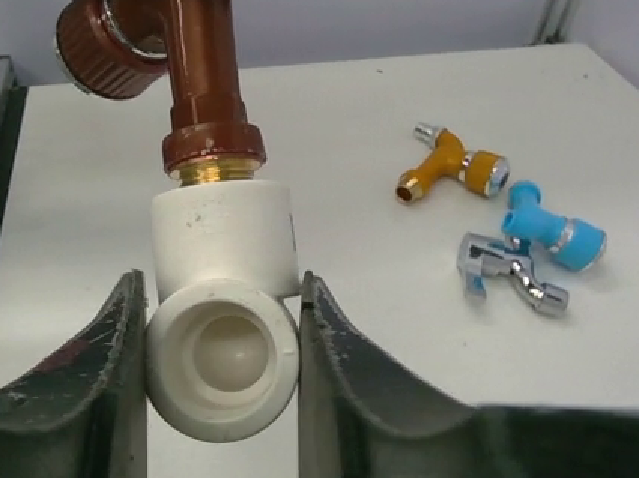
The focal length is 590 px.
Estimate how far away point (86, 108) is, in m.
0.646
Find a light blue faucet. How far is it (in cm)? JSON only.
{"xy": [573, 242], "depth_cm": 45.9}
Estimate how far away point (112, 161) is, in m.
0.581
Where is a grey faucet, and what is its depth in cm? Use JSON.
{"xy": [483, 257], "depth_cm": 46.5}
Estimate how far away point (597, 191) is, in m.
0.553
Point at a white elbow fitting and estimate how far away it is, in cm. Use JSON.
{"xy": [223, 334], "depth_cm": 10.3}
